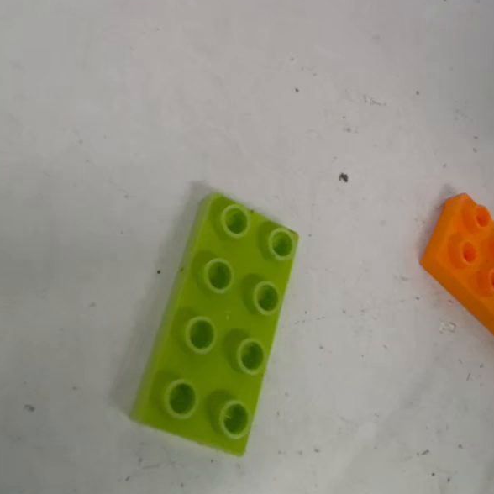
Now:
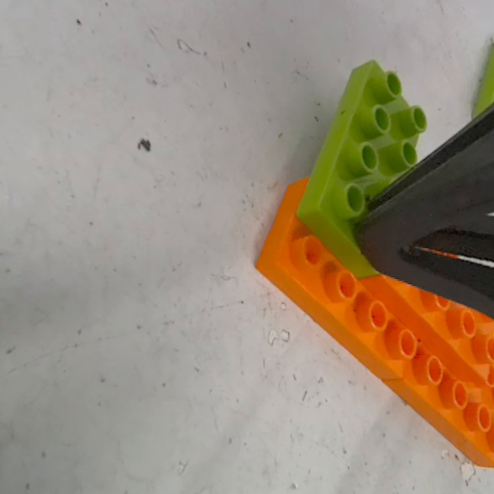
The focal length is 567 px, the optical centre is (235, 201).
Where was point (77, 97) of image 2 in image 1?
[297, 144]
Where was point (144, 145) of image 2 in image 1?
[343, 178]
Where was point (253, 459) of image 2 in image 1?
[428, 420]
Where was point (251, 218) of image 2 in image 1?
[423, 233]
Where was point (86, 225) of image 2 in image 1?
[307, 237]
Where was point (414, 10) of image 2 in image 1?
out of view
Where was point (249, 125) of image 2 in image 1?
[420, 158]
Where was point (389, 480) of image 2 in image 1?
out of view
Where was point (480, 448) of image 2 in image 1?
out of view
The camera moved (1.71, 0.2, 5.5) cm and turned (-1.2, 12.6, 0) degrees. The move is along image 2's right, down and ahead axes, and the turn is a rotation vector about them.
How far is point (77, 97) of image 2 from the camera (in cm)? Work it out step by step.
Match in image 1: (297, 144)
Lens distortion: small, but non-square pixels can throw off triangulation
Estimated depth ≈ 13.9 cm
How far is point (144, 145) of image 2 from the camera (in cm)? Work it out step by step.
Match in image 1: (343, 178)
Lens distortion: small
Corrected for the turn = (343, 178) rotated by (1.2, -12.6, 0) degrees = (217, 167)
Disparity in x = 217 − 144 = 73 px
Pixels from centre = 217 − 235 = -18 px
Depth = (focal length × move right − pixels from centre × move ahead) / disparity = (567 × 1.71 − (-18) × 5.5) / 73 = (969.57 − (-99)) / 73 = 1068.57 / 73 = 14.6 cm
